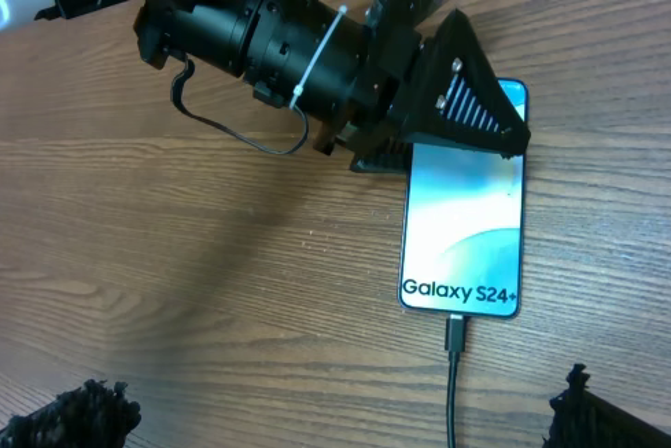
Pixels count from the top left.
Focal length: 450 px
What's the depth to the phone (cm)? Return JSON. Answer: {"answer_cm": 29.9}
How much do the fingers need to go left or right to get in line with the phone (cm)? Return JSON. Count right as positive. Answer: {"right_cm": 8.0}
